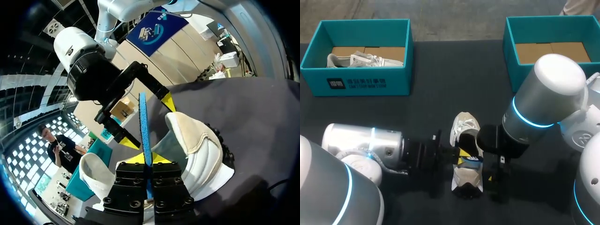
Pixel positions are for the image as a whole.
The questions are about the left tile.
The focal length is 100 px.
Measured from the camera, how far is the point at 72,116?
5.539 metres

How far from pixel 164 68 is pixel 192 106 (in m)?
1.946

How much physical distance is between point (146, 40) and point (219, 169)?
1966 mm

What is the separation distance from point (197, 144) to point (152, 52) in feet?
6.269

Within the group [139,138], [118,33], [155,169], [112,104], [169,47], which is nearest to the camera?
[155,169]

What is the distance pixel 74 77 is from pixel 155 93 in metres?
0.120

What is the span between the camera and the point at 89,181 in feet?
0.246

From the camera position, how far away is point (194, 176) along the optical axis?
6.9cm

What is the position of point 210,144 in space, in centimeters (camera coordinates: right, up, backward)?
(5.8, -2.8, -7.9)

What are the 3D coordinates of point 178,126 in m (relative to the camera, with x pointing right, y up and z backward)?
(0.024, -0.010, -0.081)

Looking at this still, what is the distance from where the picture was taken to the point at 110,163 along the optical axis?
0.484m

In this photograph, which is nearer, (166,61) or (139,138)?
(139,138)

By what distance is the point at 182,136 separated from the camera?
0.077m

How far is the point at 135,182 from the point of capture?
64 mm

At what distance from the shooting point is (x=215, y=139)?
0.085 m

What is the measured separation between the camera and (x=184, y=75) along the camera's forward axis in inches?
81.80

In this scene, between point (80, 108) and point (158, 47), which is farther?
point (80, 108)
